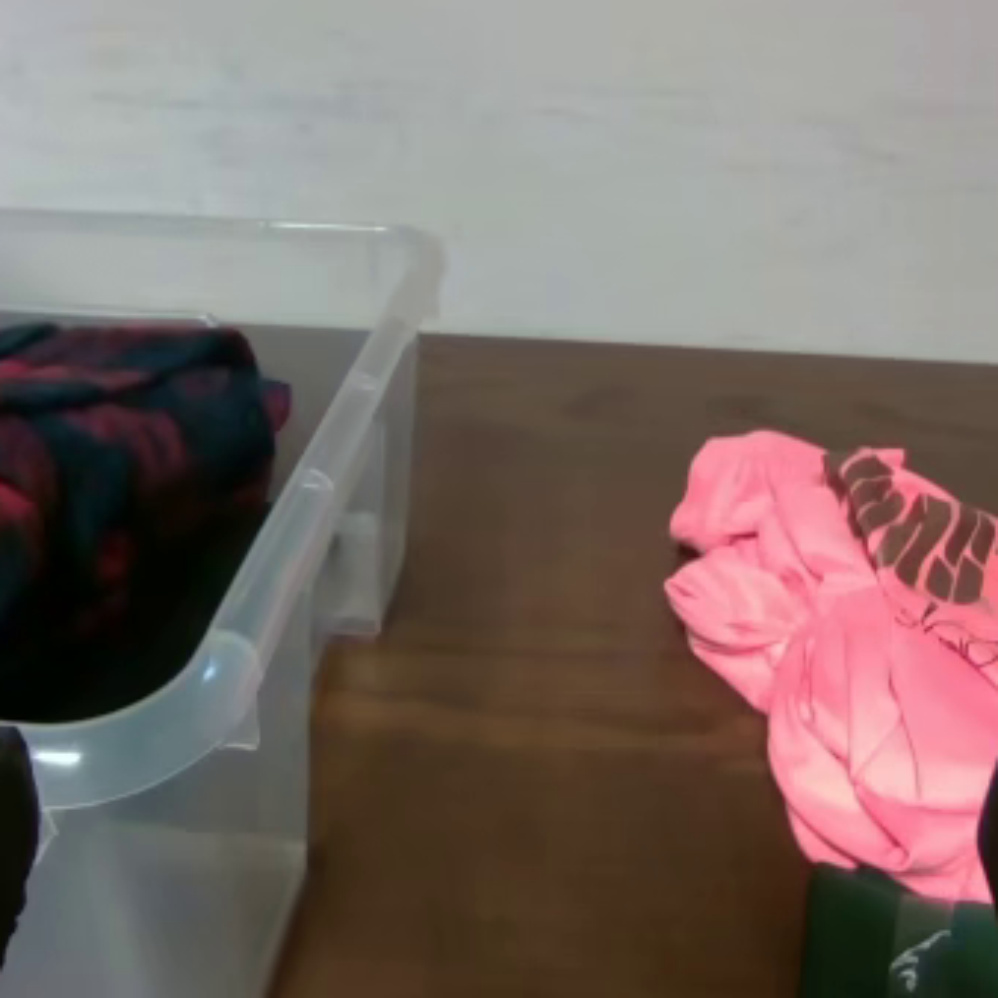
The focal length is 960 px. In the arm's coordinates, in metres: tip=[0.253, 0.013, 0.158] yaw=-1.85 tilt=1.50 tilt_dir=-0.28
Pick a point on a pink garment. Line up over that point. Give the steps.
Pink garment: pixel (866, 600)
Going straight down, the gripper lands: below the picture
Offset right in the picture ≈ 0.120 m
Offset up in the picture ≈ 0.202 m
Picture right, in the arm's axes = (cos(yaw), sin(yaw)) = (cos(-1.85), sin(-1.85)) = (-0.276, -0.961)
Picture up, in the arm's axes = (-sin(yaw), cos(yaw)) = (0.961, -0.276)
Move = offset right × picture right + offset up × picture up = 0.120 × (-0.276, -0.961) + 0.202 × (0.961, -0.276) = (0.161, -0.171) m
Target = tip + move = (0.253, 0.013) + (0.161, -0.171) = (0.414, -0.158) m
Length of the move = √(0.161² + (-0.171)²) = 0.235 m
Lined up to begin with (within 0.02 m)? 0.235 ≥ 0.02, so no
